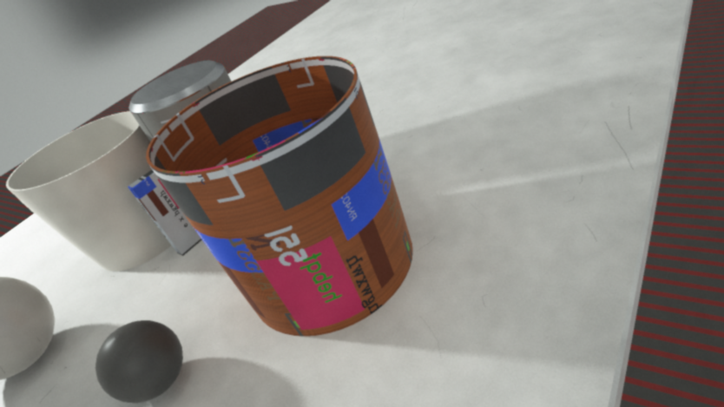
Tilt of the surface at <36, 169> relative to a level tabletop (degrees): 88
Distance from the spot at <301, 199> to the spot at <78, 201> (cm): 21
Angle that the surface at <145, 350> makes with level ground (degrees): 49
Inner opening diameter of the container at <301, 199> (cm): 11
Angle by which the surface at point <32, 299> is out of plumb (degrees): 13
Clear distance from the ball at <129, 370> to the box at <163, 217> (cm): 9
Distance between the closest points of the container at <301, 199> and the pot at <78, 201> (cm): 9
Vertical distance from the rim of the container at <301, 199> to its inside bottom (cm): 11
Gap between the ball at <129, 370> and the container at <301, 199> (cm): 4
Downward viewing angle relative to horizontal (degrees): 34
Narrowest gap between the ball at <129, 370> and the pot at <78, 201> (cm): 11
